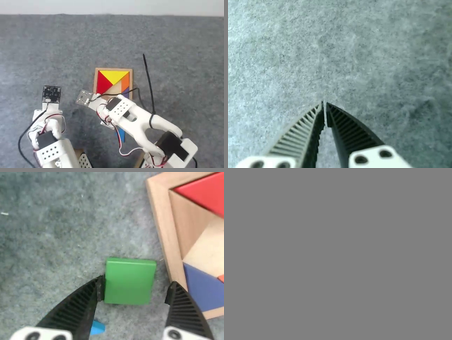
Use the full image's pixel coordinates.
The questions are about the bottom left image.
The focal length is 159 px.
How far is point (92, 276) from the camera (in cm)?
12.6
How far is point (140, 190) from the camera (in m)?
0.10
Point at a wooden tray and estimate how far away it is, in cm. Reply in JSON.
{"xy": [163, 221], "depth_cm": 10.7}
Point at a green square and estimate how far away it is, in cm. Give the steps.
Pixel: (129, 282)
Edges: (105, 280), (152, 283)
Span in the image = √((152 − 105)² + (283 − 280)²) = 47 px
True span ≈ 3.7 cm
Depth = focal length × true span / span in the image = 159 × 3.7 / 47 = 12.5 cm
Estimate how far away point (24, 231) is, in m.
0.11
